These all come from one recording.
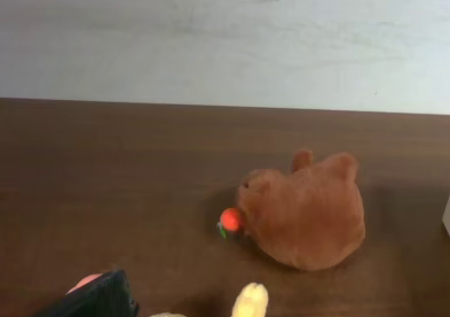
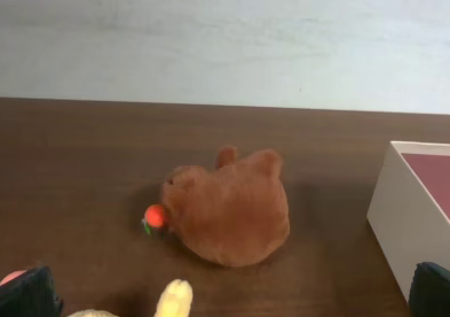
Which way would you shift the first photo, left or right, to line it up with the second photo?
Left
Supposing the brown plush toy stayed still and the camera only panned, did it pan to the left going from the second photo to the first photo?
Yes
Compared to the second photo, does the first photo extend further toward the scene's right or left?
Left
